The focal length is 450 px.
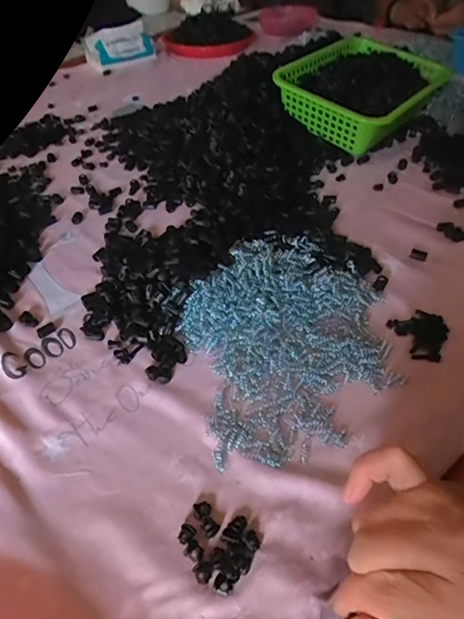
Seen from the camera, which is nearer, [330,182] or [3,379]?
[3,379]

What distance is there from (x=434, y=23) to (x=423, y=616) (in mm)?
1245

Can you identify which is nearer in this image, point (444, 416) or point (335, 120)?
point (444, 416)

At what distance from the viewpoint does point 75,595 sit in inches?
12.81

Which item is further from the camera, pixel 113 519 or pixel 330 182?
pixel 330 182

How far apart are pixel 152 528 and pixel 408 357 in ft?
0.97

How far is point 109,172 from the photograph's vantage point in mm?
729

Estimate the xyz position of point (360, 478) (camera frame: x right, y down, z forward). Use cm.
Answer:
(7.3, 9.6, 25.8)

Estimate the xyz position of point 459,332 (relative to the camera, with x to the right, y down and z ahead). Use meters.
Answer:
(0.241, 0.025, 0.482)

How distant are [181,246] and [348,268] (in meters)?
0.20

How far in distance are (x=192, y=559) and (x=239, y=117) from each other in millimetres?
606

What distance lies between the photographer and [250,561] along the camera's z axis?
0.34 metres

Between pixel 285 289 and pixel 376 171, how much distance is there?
12.33 inches

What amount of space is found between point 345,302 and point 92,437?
30.2 cm

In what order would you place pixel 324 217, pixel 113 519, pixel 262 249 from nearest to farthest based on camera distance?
pixel 113 519
pixel 262 249
pixel 324 217

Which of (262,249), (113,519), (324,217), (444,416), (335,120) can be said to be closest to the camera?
(113,519)

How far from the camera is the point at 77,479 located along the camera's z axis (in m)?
0.38

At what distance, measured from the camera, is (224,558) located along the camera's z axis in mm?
334

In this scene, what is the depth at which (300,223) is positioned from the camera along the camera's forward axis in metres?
0.60

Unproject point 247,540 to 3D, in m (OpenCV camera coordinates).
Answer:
(0.012, 0.176, 0.344)

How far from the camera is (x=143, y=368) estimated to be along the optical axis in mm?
459

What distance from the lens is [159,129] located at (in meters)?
0.76

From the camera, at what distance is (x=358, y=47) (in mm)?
830
